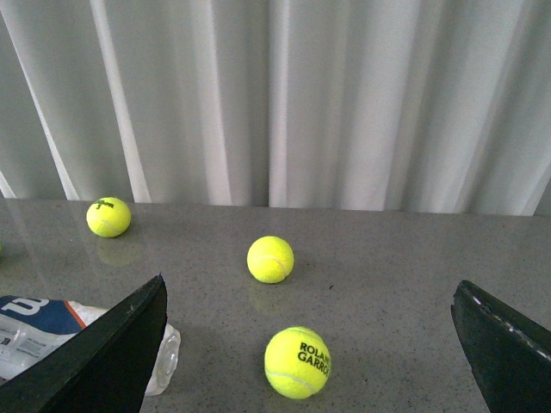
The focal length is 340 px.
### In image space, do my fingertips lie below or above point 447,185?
The fingertips appear below point 447,185 in the photo.

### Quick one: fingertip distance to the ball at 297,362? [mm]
Right now, the ball at 297,362 is 263mm from the gripper tips.

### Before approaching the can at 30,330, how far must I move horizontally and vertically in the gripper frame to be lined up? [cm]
To line the gripper up with the can at 30,330 in its own frame, it should move 23.2cm to the left and 18.1cm down.

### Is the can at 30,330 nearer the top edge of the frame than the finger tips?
No.

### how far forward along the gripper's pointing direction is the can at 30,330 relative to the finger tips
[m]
The approach-axis offset between the TCP and the can at 30,330 is 0.137m.

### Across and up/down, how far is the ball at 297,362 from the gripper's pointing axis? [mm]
The alignment correction needed for the ball at 297,362 in the gripper's frame is 13mm to the right and 224mm down.

